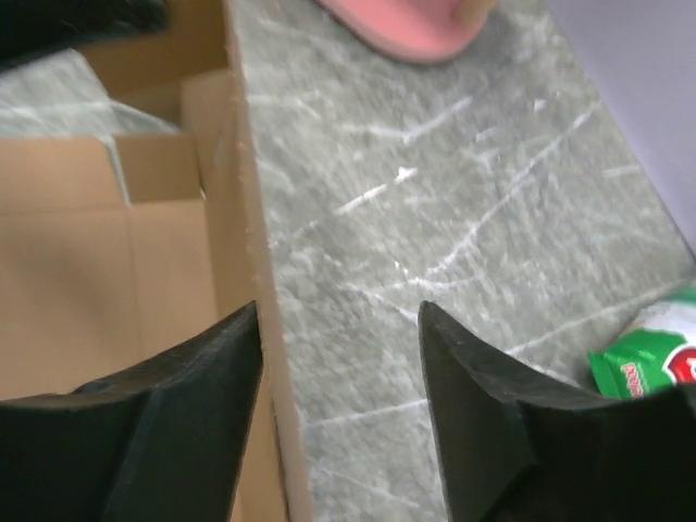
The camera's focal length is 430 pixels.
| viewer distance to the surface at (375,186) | 40.5 cm. |
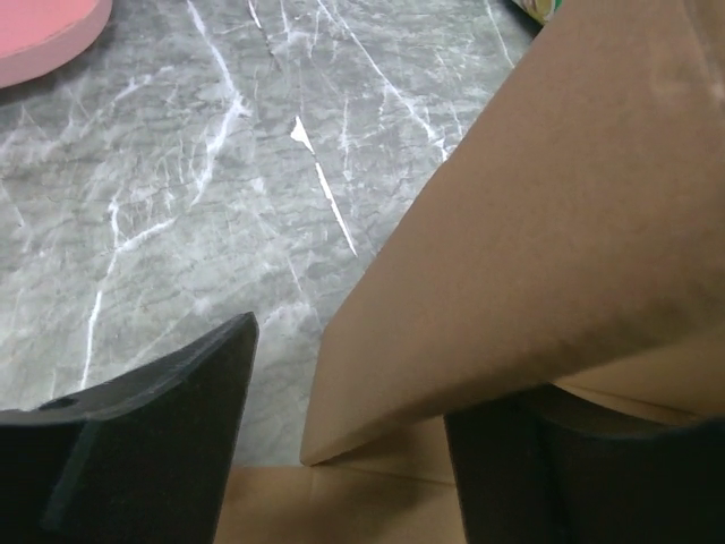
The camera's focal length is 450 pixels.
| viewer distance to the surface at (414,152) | 28.9 cm. |
